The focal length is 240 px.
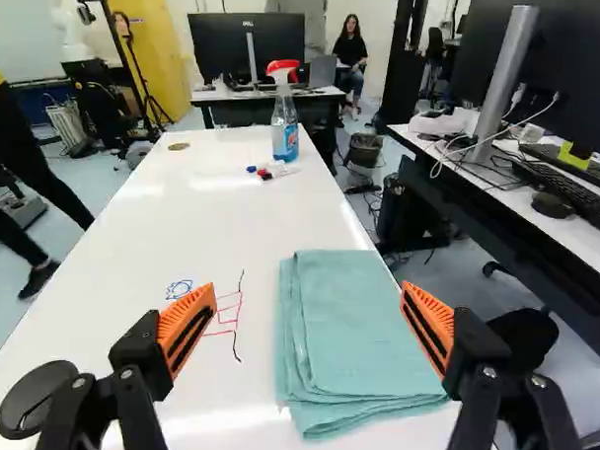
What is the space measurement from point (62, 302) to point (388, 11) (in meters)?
5.18

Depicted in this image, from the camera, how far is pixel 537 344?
2.750ft

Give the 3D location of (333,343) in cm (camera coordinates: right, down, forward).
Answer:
(4.3, 15.2, 29.4)

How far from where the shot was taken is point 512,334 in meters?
0.85

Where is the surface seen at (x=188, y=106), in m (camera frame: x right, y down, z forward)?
(-1.973, -2.115, 4.337)

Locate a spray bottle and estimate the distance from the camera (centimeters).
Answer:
(283,134), 71.6 centimeters

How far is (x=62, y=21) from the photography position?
6.291ft

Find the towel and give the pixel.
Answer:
[350, 332]

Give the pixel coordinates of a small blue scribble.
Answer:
(181, 289)

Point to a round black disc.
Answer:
[37,396]

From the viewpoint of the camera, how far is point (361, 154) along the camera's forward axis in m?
2.00

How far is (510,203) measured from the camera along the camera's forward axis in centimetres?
56.9

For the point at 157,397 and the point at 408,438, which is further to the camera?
the point at 408,438

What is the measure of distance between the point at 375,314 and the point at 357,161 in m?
1.88

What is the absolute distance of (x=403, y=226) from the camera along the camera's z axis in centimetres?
146.2

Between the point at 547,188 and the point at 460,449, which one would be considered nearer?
the point at 460,449

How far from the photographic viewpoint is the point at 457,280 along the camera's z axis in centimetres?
133.3

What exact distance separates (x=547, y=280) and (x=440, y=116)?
0.71m

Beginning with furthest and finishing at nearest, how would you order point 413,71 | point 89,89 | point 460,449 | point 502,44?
point 413,71 → point 89,89 → point 502,44 → point 460,449

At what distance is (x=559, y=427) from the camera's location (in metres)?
0.07

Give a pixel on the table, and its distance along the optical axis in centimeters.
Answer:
[169,237], 49.9 centimeters

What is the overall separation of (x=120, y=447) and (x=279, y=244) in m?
0.34
